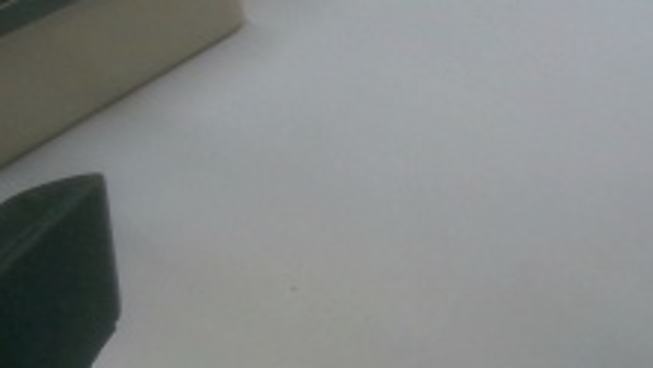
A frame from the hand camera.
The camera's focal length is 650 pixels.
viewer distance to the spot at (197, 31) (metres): 0.463
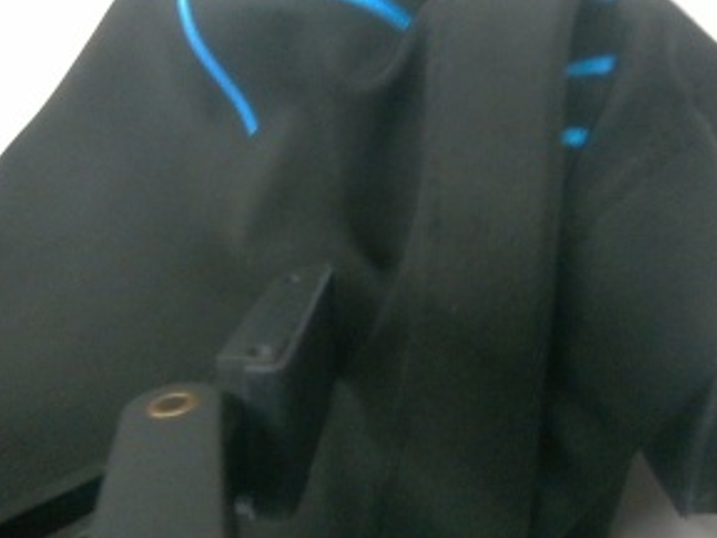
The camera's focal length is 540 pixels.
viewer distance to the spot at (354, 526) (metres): 0.096
